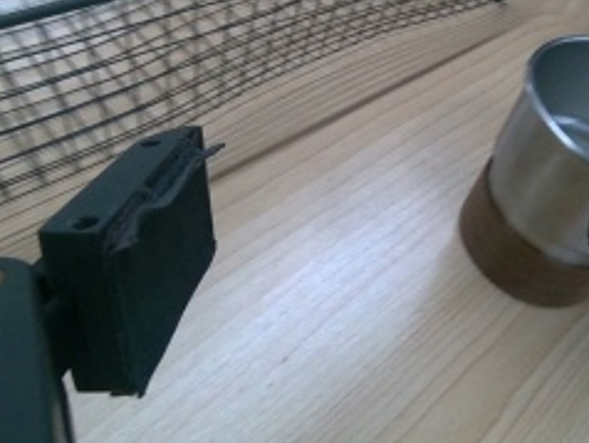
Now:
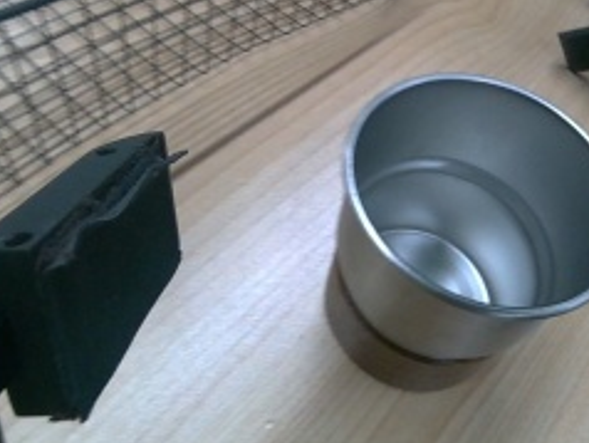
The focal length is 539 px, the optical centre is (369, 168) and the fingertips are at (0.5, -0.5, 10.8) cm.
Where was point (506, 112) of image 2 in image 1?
out of view
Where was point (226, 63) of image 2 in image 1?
[353, 44]
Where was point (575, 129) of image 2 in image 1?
out of view
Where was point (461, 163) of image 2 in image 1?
[587, 121]
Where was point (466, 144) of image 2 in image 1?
out of view
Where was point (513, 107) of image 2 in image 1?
out of view
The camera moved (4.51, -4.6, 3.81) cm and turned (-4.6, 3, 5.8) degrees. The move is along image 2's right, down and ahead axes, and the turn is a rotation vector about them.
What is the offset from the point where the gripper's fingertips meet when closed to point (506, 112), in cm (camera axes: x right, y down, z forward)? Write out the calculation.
Same point in image 1: out of view, so can't triangulate
Estimated depth ~ 17.7 cm
Right of the camera = (x - centre x) * depth / focal length = (506 - 369) * 17.7 / 539 = 4.5 cm
Down from the camera = (y - centre y) * depth / focal length = (112 - 168) * 17.7 / 539 = -1.8 cm
From the fingertips = (right, down, depth) - fingertips = (4.5, -1.8, 17.7) - (0.5, -0.5, 10.8) = (4.0, -1.3, 6.9) cm
Between the fingers? no
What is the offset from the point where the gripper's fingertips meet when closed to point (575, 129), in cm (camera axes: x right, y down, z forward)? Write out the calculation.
Same point in image 1: out of view, so can't triangulate
Estimated depth ~ 16.5 cm
Right of the camera = (x - centre x) * depth / focal length = (575 - 369) * 16.5 / 539 = 6.3 cm
Down from the camera = (y - centre y) * depth / focal length = (129 - 168) * 16.5 / 539 = -1.2 cm
From the fingertips = (right, down, depth) - fingertips = (6.3, -1.2, 16.5) - (0.5, -0.5, 10.8) = (5.8, -0.7, 5.7) cm
Between the fingers? no
